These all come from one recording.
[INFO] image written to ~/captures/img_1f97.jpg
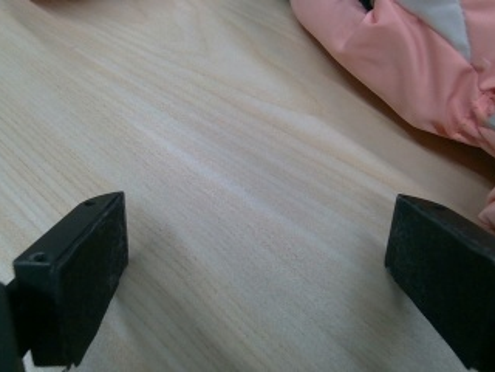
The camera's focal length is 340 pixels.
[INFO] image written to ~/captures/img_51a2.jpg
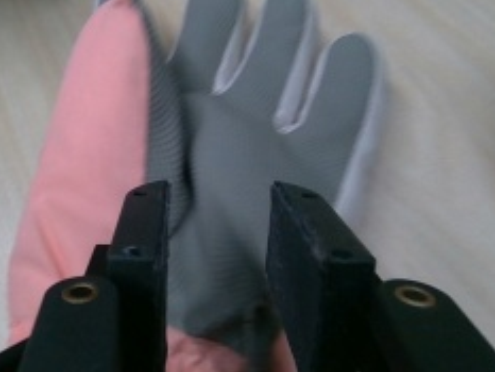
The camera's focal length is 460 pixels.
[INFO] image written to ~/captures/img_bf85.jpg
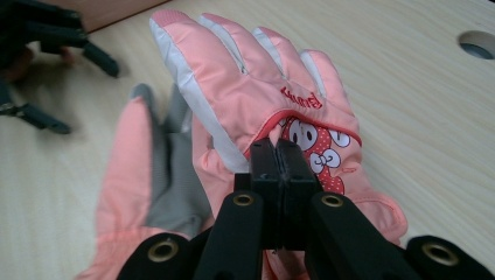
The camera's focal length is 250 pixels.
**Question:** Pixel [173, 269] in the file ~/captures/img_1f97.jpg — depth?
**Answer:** 4.0 in

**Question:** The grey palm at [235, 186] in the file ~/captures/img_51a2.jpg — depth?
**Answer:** 5.9 in

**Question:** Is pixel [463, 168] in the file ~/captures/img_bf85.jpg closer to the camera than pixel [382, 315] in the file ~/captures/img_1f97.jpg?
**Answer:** Nope

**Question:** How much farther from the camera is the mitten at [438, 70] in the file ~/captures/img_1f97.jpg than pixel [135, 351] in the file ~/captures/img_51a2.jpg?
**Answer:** 1.2 in

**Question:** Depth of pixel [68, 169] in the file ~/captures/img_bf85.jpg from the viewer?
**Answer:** 9.4 in

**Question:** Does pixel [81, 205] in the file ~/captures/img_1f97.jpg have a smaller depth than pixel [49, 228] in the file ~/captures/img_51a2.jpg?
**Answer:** Yep

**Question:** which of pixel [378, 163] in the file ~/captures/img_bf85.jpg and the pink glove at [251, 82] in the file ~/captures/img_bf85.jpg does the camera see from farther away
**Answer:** Pixel [378, 163] in the file ~/captures/img_bf85.jpg

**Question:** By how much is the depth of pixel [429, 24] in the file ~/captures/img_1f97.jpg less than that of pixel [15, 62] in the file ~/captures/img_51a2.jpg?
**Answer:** 4.3 in

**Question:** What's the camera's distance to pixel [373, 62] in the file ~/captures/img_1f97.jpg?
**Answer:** 4.6 in

